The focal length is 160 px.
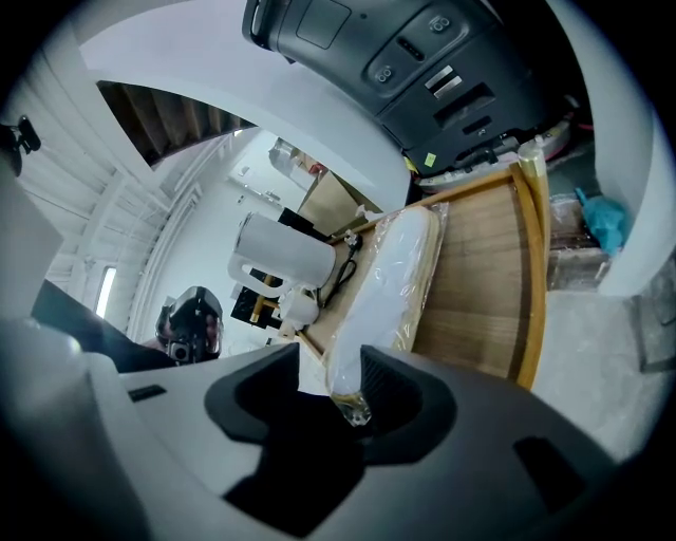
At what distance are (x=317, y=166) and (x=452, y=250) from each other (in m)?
1.22

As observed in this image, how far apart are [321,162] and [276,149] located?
138.1cm

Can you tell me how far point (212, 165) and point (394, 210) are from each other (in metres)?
3.69

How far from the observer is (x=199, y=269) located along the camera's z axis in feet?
8.21

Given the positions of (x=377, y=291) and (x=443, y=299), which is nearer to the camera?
(x=443, y=299)

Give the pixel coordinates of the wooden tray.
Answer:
(485, 296)

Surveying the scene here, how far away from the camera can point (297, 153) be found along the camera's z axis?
115.1cm

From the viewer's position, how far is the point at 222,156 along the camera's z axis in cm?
257.6

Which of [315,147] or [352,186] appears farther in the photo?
[352,186]

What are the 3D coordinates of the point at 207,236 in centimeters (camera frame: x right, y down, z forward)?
(-235.8, -65.5, 259.9)

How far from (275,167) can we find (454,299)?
217.9cm

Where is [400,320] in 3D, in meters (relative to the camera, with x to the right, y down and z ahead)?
(0.071, 0.051, 0.151)

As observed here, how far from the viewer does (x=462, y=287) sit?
135 millimetres

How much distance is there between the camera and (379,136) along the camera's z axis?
2.074 feet

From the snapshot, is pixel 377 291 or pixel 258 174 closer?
pixel 377 291

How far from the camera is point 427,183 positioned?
605 millimetres

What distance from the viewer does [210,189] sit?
2633mm

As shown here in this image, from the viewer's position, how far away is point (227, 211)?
2.77 metres
